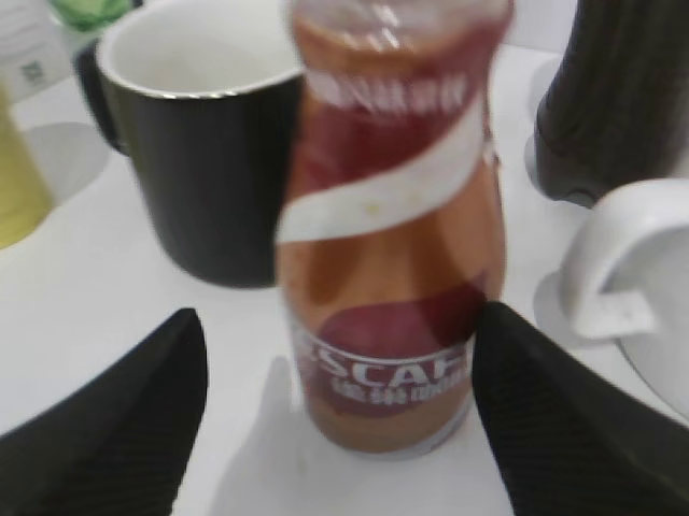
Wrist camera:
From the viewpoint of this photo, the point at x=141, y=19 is 19.4 cm away.
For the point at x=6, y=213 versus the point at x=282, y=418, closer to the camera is the point at x=282, y=418.
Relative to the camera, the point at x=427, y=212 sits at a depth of 8.5 cm.
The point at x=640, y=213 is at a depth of 13.2 cm.
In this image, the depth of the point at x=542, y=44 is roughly 32.3 cm.
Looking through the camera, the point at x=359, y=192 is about 8.5 cm away.
